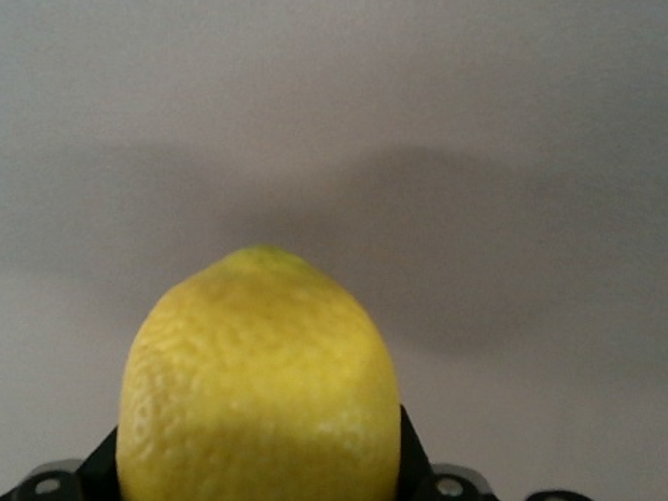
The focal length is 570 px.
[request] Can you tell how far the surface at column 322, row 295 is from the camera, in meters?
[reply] The depth is 0.124 m.
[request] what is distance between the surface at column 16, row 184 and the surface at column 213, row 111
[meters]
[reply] ~0.079 m
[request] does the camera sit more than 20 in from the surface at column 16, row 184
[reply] No
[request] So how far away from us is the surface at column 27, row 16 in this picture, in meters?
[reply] Somewhere near 0.160 m.
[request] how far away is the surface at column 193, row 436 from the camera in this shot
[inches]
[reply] Looks like 4.1 in.
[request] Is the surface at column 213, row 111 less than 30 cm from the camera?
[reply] Yes
